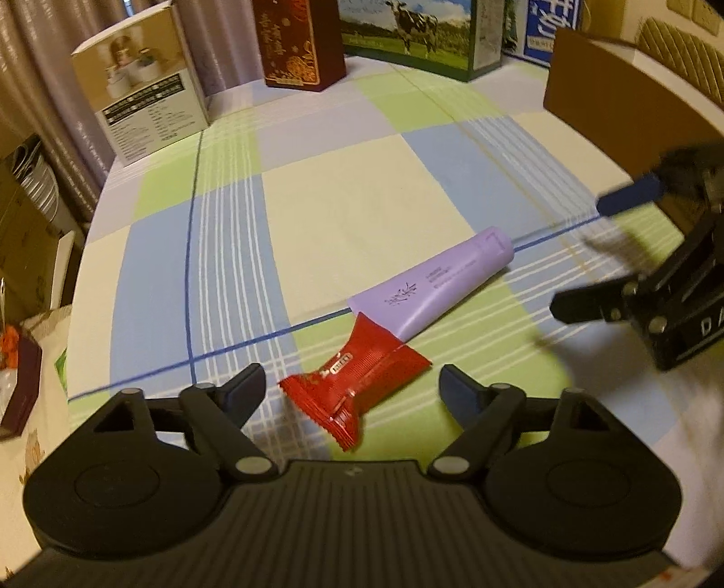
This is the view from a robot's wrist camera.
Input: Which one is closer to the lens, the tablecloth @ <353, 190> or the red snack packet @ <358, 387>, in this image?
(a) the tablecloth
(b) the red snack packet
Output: b
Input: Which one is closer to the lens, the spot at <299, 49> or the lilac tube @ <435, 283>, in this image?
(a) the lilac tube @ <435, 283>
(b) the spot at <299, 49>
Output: a
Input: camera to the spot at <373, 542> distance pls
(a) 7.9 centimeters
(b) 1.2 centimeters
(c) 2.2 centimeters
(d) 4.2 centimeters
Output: d
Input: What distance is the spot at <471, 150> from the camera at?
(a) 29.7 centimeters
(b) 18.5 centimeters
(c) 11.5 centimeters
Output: a
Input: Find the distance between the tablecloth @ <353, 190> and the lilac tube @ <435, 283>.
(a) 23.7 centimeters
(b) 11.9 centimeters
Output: b
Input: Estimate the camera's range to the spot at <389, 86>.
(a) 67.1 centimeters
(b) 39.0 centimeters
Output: b
